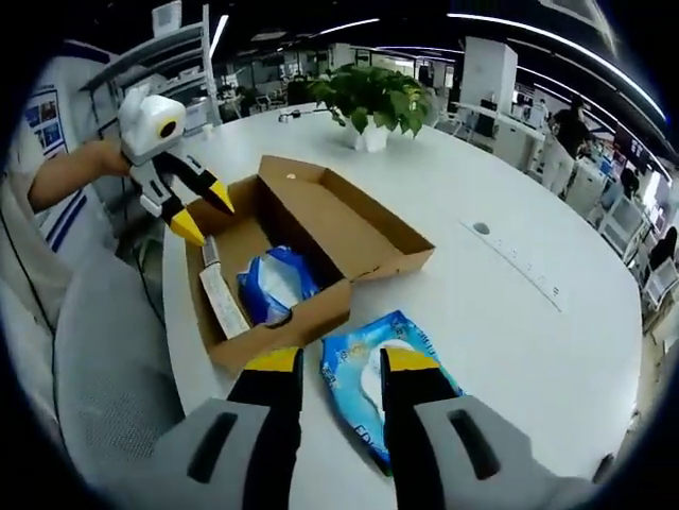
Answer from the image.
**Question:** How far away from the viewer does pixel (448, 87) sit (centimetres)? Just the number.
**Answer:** 398.0

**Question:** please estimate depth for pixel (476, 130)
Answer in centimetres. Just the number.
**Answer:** 353.2

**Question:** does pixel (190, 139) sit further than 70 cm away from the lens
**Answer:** Yes.

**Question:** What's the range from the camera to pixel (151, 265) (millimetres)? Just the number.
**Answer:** 1335

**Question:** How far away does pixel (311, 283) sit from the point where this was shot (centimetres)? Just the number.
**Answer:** 25.2

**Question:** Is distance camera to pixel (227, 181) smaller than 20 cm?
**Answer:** No.

